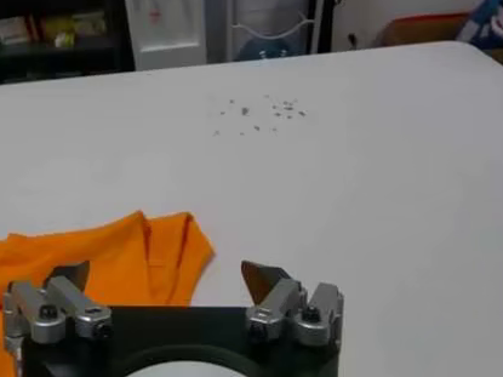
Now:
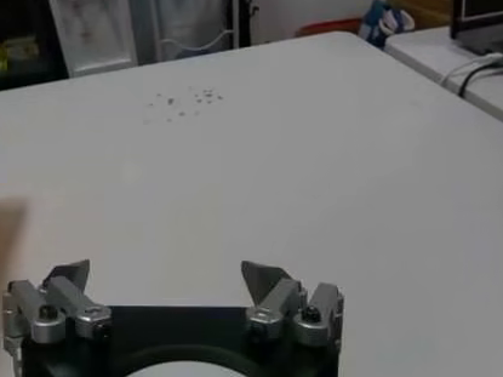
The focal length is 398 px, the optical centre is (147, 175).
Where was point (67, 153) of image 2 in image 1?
[125, 159]
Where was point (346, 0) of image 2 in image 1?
out of view
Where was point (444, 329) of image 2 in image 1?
out of view
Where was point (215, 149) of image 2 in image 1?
[289, 177]
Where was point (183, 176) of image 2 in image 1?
[251, 206]
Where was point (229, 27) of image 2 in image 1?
[310, 16]
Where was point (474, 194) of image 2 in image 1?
out of view
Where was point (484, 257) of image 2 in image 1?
out of view
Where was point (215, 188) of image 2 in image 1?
[286, 227]
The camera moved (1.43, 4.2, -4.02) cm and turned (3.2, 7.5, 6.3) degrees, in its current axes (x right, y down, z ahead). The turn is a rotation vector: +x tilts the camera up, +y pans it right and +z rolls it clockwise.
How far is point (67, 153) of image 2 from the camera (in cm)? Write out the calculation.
Match in image 1: (125, 159)
Lens distortion: small
With the camera's turn undone = (125, 159) rotated by (-3.2, -7.5, -6.3) degrees = (72, 187)
Shift in y = 187 − 153 = 34 px
Pixels from centre = 187 − 175 = 12 px
Depth = (focal length × move down − pixels from centre × move ahead) ÷ shift = (398 × 4.2 − 12 × (-4.02)) ÷ 34 = (1671.6 − (-48.24)) ÷ 34 = 1719.84 ÷ 34 = 50.6 cm
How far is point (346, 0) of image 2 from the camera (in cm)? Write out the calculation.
Match in image 1: out of view, so can't triangulate
Estimated depth ≈ 194.8 cm
